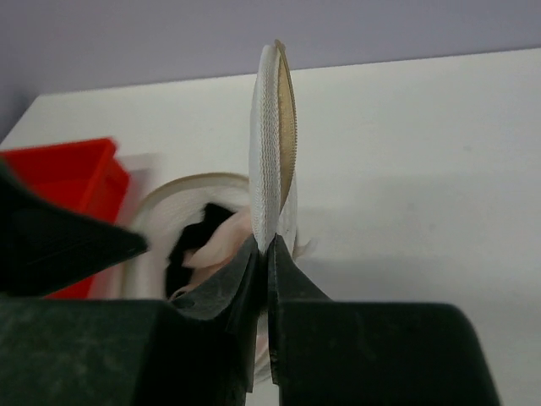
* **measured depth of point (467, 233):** 14.9in
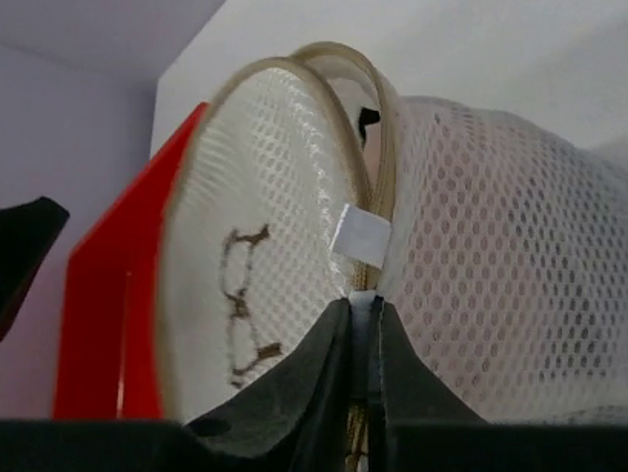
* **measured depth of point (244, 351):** 7.8in
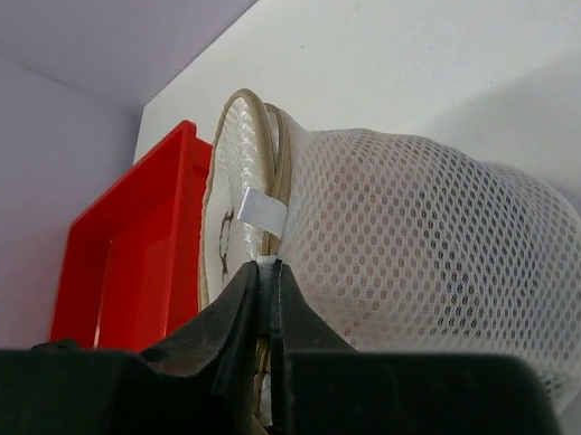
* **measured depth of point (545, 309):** 7.0in
